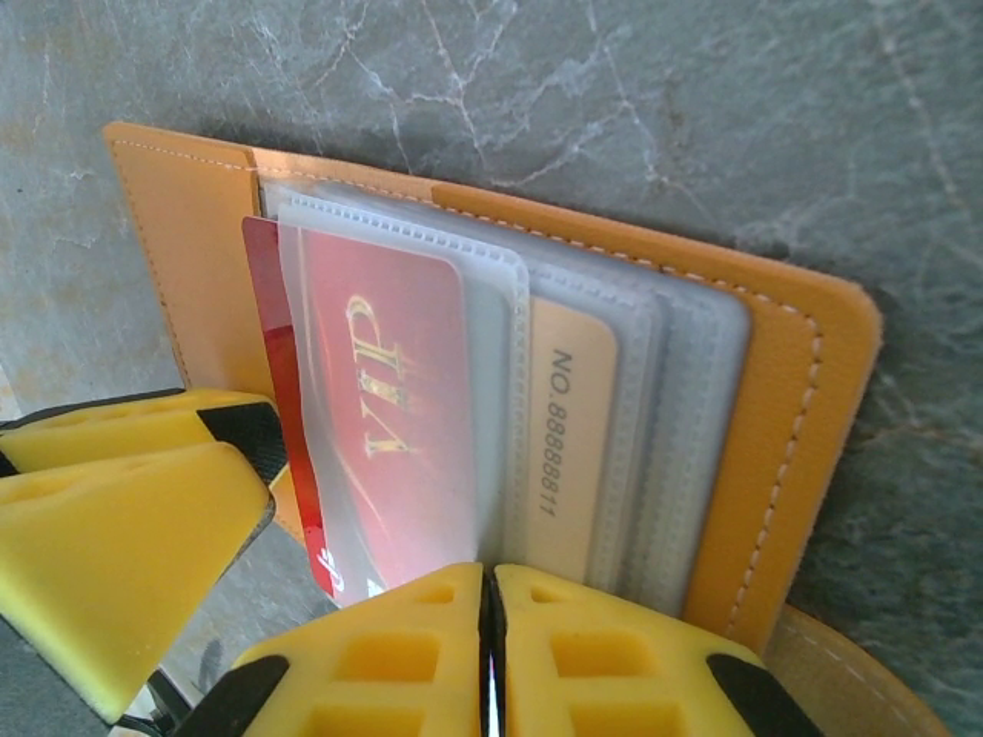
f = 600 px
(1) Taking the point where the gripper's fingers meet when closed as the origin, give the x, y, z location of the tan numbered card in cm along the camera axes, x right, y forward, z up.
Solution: (0.9, -2.1, 2.5)
